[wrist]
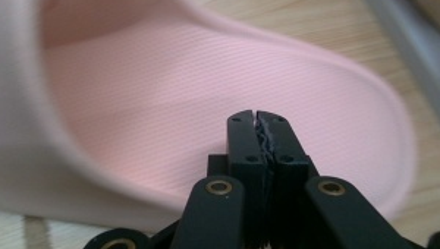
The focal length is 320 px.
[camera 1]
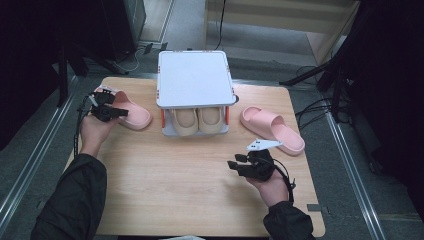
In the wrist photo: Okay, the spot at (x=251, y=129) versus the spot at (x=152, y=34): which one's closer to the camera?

spot at (x=251, y=129)

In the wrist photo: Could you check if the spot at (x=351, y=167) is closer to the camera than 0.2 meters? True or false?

true

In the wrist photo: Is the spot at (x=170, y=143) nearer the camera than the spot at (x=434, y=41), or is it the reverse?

spot at (x=170, y=143)

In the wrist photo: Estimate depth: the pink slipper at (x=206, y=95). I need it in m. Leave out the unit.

0.131

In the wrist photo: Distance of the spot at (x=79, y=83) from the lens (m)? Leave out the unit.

0.130

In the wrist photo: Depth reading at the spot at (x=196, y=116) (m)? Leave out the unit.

0.129

